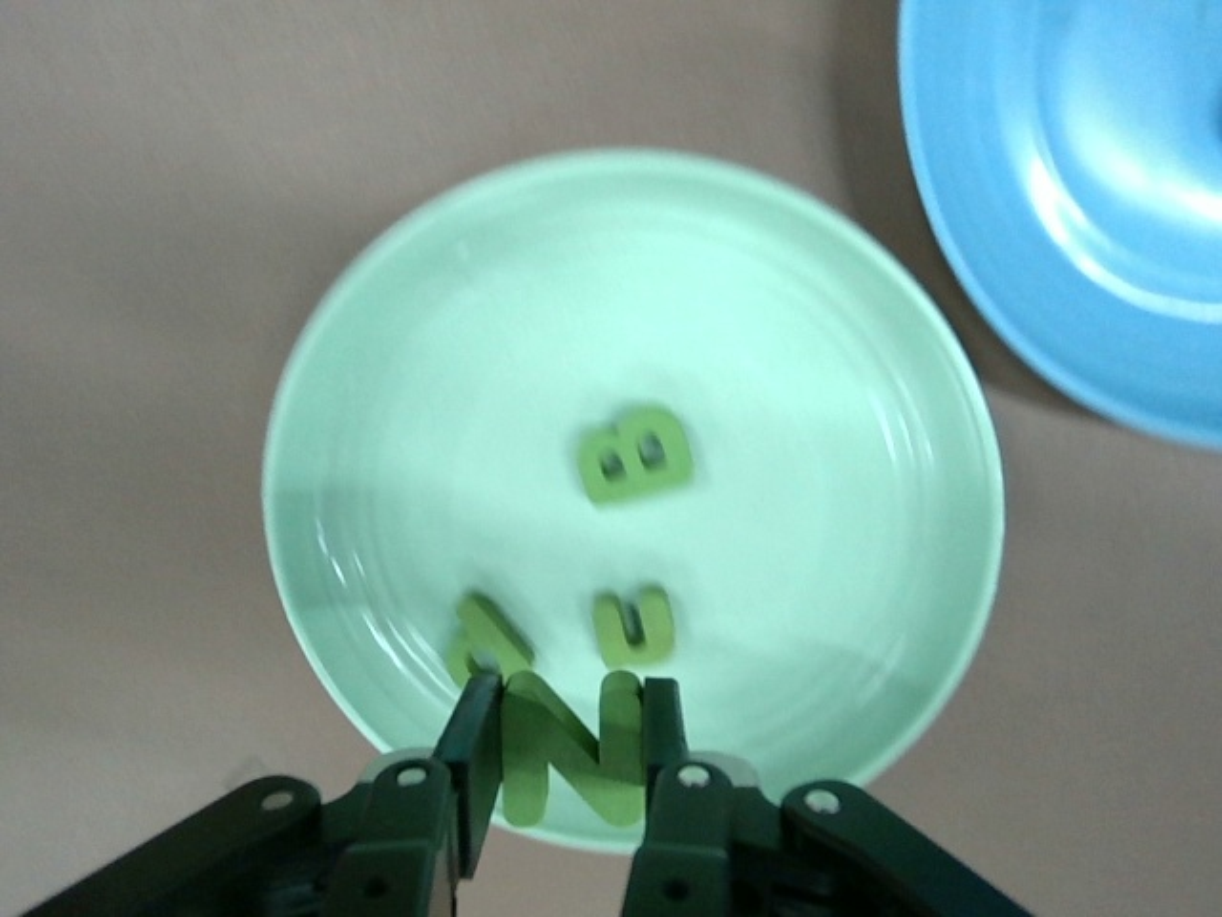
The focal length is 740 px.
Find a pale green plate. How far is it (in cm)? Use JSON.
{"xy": [562, 295], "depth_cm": 20.3}
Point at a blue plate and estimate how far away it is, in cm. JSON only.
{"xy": [1062, 119], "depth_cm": 18.1}
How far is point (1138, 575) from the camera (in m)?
0.216
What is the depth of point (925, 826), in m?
0.246
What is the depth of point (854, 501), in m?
0.212
